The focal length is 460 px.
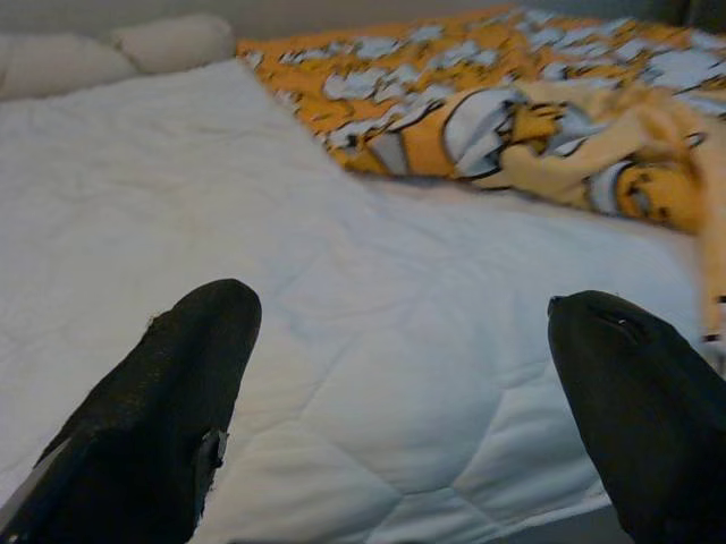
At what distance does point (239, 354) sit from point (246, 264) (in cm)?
37.3

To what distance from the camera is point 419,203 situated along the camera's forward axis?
1.672 ft

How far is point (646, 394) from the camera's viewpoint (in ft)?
0.227

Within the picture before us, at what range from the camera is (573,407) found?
0.304 feet

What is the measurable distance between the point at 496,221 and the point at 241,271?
25.7cm

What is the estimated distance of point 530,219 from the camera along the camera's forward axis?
0.467m

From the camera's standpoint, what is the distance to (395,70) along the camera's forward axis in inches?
35.12

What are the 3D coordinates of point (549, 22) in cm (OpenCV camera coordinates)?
(45.1, -62.0, 113.9)

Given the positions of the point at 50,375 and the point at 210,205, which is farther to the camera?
the point at 210,205

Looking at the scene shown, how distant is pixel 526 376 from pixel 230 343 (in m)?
0.307

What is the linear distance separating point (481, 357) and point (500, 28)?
1.031 m

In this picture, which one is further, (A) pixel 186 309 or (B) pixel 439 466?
(B) pixel 439 466

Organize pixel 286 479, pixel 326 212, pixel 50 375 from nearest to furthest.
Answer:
pixel 286 479 < pixel 50 375 < pixel 326 212

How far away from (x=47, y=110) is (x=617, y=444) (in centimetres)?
112.6

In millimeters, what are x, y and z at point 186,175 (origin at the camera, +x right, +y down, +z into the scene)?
(-246, -133, 629)

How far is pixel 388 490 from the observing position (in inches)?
12.27

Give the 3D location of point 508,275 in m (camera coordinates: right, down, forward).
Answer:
(0.125, 0.003, 0.409)

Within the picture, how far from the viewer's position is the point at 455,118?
0.504 meters

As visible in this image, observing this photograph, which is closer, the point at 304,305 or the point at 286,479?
the point at 286,479

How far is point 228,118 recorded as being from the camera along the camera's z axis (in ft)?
2.616

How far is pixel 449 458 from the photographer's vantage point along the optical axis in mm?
321

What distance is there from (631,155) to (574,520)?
1.100 feet

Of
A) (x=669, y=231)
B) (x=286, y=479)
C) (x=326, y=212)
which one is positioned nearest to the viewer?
(x=286, y=479)
